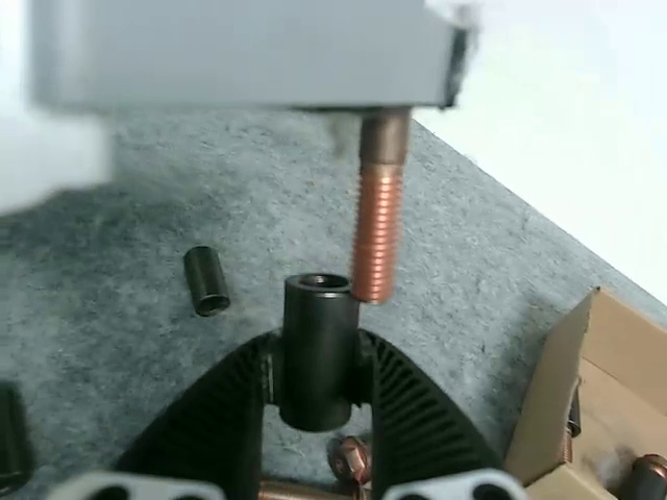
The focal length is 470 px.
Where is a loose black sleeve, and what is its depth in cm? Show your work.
Position in the image: (204, 280)
Edge pixels: (188, 285), (223, 275)
Size in the image = sqrt((223 - 188)^2 + (285 - 275)^2) = 36 px
True size ≈ 1.7 cm
Distance = focal length * true size / size in the image = 470 * 1.7 / 36 = 22.2 cm
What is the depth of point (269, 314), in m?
0.25
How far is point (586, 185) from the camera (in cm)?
42.2
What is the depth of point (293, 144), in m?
0.37
